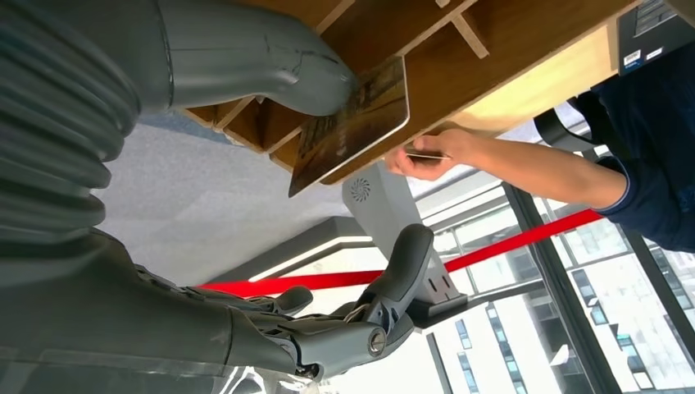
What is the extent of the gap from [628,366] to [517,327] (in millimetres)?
890

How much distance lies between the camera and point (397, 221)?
4.182ft

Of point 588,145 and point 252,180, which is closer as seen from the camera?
point 588,145

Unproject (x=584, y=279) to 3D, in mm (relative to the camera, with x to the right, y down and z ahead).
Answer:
(2166, 708, 3180)

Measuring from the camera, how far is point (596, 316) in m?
3.089

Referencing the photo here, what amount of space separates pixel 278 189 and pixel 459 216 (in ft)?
8.244

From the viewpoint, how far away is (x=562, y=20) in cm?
11.9

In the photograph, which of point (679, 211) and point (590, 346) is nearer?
point (679, 211)

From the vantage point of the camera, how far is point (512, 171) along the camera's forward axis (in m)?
0.533

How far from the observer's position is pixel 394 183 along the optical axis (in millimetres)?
1397

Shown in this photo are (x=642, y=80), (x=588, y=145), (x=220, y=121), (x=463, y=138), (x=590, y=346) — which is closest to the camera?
(x=220, y=121)

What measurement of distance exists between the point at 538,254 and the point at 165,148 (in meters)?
3.179

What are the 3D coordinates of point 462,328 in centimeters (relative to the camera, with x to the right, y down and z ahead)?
(127.3, 139.3, 385.5)

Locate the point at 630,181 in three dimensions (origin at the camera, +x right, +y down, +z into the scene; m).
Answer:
(0.465, -0.032, 0.572)

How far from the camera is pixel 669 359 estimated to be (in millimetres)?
2769

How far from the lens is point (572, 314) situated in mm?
3050

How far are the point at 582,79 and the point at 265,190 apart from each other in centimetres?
216.6

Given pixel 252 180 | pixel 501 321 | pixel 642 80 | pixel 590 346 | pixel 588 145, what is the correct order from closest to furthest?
pixel 642 80
pixel 588 145
pixel 252 180
pixel 590 346
pixel 501 321

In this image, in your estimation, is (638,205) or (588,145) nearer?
(638,205)

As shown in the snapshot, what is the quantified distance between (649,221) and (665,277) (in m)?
3.105

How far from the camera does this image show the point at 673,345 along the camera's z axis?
2.769 metres

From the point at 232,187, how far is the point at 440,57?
2270mm

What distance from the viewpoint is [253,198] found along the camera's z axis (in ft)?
8.318
